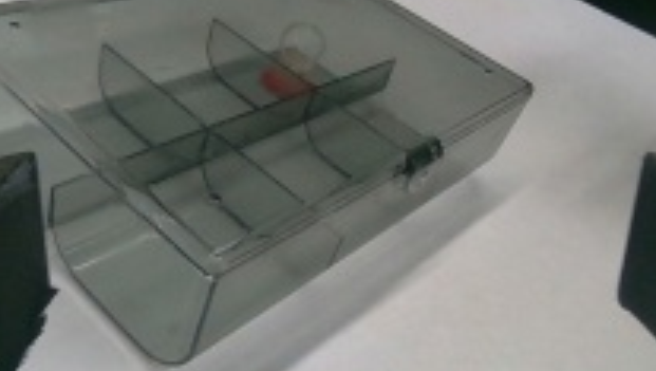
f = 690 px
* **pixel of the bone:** not in this picture
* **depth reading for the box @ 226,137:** 0.240 m
